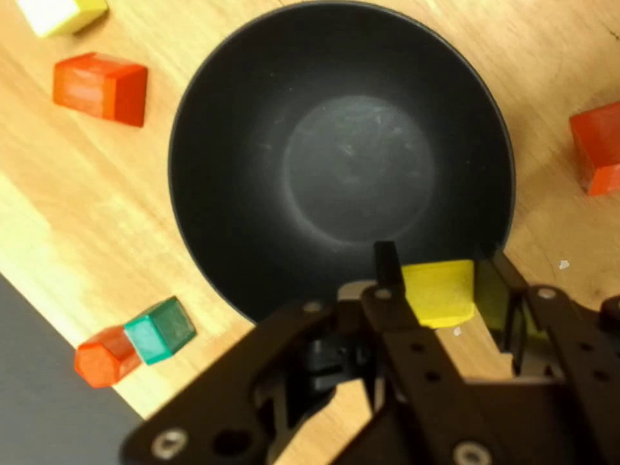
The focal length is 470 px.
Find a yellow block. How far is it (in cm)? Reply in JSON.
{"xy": [438, 294], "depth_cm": 16.3}
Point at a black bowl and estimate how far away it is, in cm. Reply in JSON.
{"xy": [356, 168], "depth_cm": 27.9}
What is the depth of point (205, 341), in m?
0.351
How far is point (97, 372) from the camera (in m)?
0.326
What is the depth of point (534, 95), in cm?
25.6
